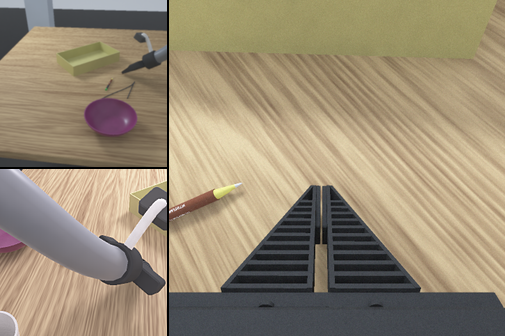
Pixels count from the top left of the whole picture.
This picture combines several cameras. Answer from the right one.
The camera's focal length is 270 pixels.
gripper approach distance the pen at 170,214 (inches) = 0.4
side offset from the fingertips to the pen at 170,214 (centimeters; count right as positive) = -9.8
